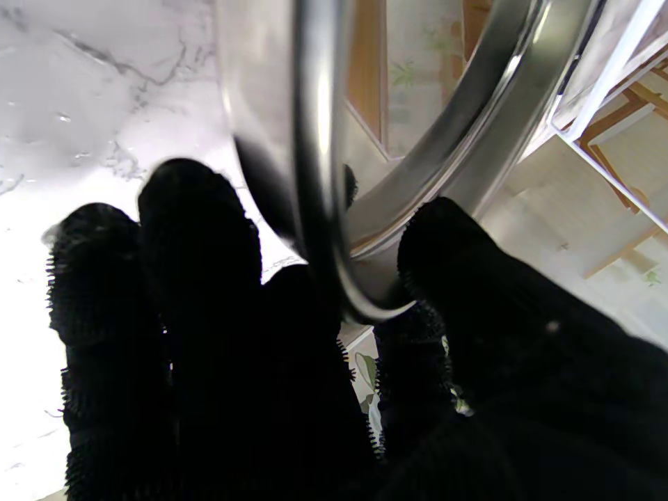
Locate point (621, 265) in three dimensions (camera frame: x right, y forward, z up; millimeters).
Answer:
(445, 591, -23)

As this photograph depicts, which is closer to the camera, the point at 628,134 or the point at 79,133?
the point at 79,133

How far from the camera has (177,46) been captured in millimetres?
109

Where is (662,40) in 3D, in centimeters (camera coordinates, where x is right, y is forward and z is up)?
(33.9, 39.3, 21.8)

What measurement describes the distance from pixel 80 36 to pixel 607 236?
0.732 meters

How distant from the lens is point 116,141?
0.122 metres

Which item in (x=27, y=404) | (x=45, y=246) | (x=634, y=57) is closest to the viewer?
(x=45, y=246)

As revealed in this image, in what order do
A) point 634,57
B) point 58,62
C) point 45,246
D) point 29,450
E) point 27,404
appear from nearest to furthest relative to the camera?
1. point 58,62
2. point 45,246
3. point 27,404
4. point 29,450
5. point 634,57

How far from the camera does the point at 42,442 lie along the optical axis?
0.272m

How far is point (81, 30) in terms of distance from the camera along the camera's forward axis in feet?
0.303

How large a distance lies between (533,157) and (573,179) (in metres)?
0.077

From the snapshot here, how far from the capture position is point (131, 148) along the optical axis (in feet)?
0.416

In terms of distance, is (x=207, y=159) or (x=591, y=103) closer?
(x=207, y=159)

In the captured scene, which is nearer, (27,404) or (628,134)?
(27,404)

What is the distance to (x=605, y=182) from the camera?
0.652 m

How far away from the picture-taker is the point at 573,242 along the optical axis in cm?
63.3

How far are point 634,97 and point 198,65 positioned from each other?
32.56 inches

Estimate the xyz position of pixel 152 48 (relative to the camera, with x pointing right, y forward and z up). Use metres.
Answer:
(-0.051, 0.106, 0.056)

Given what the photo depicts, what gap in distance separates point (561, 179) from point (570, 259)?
150 millimetres

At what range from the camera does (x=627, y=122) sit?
66.9 cm

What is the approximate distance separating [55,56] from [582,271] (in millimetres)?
698

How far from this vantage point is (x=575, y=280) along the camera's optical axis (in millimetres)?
605

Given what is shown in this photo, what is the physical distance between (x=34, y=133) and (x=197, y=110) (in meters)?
0.048
